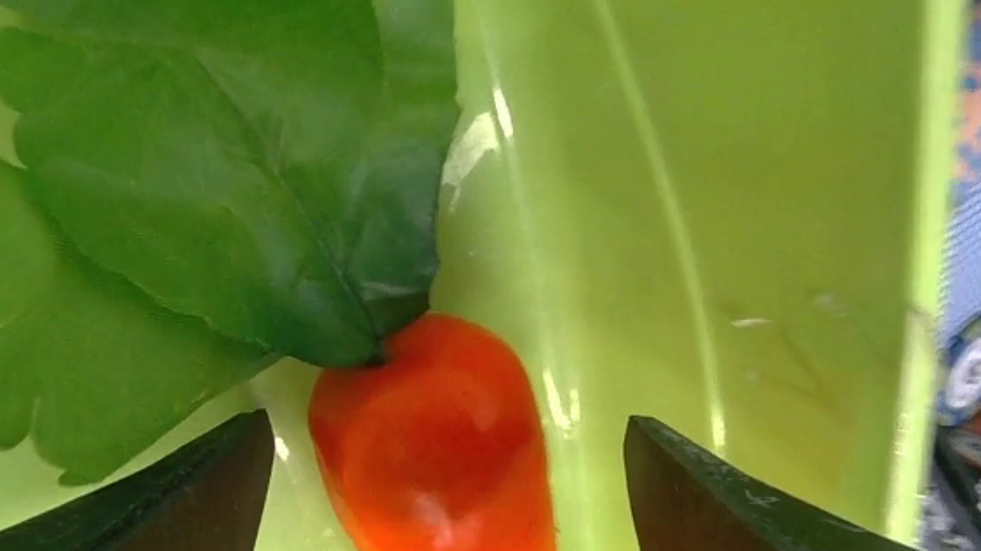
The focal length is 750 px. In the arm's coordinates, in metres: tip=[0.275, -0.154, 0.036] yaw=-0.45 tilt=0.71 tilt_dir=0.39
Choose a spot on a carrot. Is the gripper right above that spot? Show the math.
Carrot: pixel (451, 506)
Spot straight below the gripper: (443, 432)
Error right in the image ≈ -0.005 m
Error up in the image ≈ -0.008 m
Image right, in the arm's axes = (cos(yaw), sin(yaw)) = (cos(-0.45), sin(-0.45)) = (0.900, -0.435)
Image up, in the arm's axes = (-sin(yaw), cos(yaw)) = (0.435, 0.900)
Move = error right · image right + error up · image up = -0.005 · (0.900, -0.435) + (-0.008) · (0.435, 0.900) = (-0.008, -0.005) m
New position = tip + move = (0.275, -0.154) + (-0.008, -0.005) = (0.267, -0.159) m
Distance to move = √((-0.008)² + (-0.005)²) = 0.009 m
Lined up (within 0.02 m)? 0.009 < 0.02, so yes
